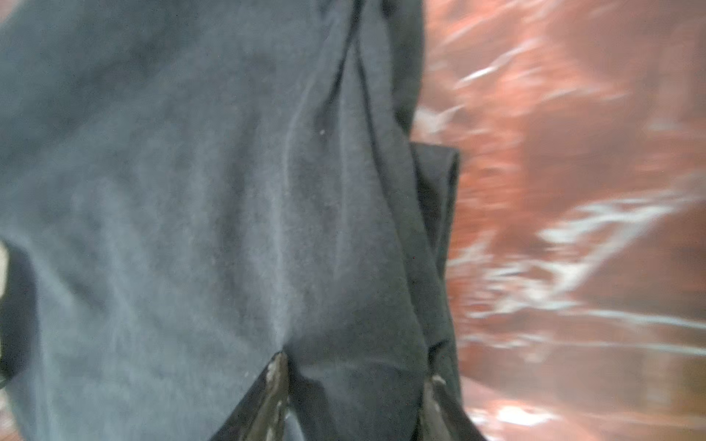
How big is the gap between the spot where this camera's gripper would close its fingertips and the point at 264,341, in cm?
3.5

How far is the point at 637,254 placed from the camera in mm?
77

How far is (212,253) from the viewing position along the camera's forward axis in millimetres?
99

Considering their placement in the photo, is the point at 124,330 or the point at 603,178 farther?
the point at 124,330

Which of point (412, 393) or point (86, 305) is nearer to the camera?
point (412, 393)

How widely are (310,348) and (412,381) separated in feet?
0.12

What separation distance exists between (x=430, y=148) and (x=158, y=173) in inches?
4.19

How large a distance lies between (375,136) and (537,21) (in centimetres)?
5.8

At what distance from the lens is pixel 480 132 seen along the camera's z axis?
8.5 centimetres

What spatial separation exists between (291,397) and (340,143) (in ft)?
0.30

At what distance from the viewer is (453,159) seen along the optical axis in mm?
88

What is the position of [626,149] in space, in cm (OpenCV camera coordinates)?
(8.5, -2.0, 7.4)

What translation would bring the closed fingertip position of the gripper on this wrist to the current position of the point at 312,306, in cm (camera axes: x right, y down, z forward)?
(-1.1, -2.0, 0.1)

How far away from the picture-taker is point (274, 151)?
91 mm

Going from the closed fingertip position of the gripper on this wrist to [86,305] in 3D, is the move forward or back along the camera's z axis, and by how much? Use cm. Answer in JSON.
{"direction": "forward", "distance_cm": 1.9}

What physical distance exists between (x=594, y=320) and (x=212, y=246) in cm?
13.8

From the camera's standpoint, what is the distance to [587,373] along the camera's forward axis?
0.09 metres

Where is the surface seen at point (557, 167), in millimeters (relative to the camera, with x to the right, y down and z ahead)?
(69, -16, 80)

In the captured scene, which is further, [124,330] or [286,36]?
[124,330]

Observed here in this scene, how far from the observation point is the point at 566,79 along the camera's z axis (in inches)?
3.01

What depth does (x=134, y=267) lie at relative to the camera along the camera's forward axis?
0.10 metres

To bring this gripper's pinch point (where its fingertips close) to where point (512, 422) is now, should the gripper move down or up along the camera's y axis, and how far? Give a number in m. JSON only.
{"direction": "down", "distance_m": 0.021}

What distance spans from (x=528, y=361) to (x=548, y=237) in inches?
1.70

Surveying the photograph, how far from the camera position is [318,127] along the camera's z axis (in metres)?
0.09

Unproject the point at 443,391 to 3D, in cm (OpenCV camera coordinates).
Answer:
(2.9, 4.6, 7.2)
